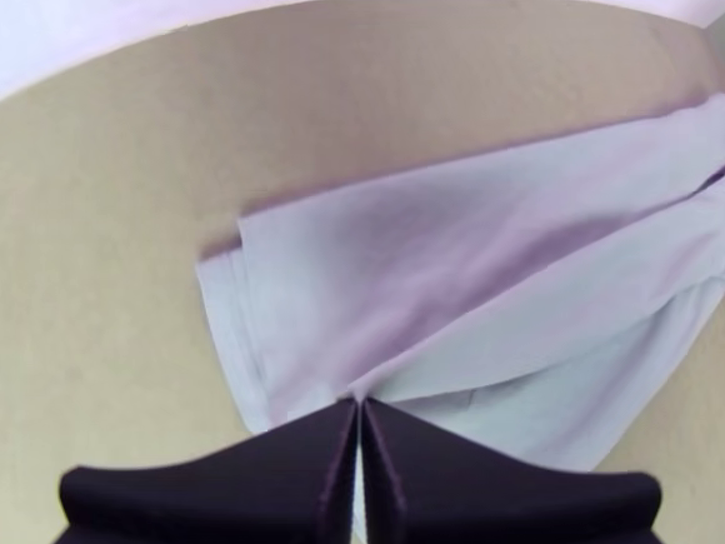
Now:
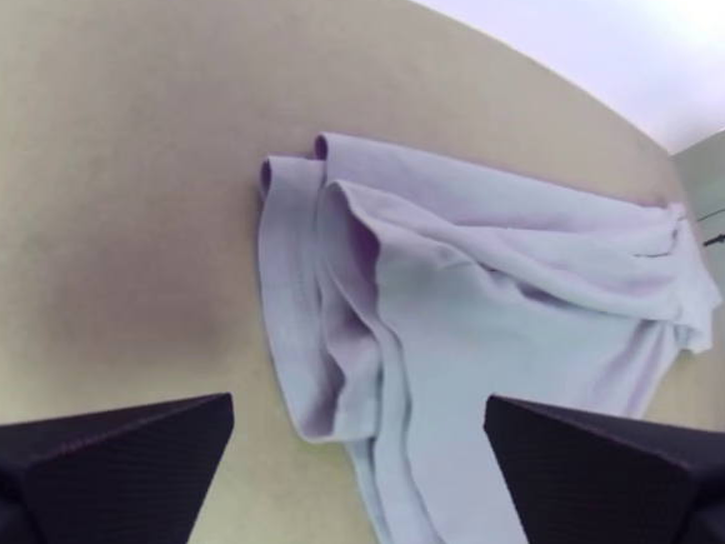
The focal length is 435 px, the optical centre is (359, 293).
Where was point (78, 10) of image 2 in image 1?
[32, 182]
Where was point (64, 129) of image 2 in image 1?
[60, 290]
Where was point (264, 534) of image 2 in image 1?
hidden
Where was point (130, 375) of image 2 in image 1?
[154, 442]
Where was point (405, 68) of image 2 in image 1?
[327, 89]
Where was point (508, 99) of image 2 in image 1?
[460, 61]
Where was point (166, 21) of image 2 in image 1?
[99, 161]
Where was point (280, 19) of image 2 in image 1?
[192, 105]
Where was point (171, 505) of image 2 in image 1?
on the gripper
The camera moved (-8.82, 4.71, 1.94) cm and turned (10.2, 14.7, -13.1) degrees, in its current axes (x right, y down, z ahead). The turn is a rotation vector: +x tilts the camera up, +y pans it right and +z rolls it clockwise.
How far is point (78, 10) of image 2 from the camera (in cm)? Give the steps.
Match in image 1: (32, 182)
Lens distortion: too large to triangulate
Estimated depth ≈ 12.9 cm
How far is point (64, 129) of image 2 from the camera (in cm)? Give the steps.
Match in image 1: (60, 290)
Lens distortion: too large to triangulate
Estimated depth ≈ 12.2 cm
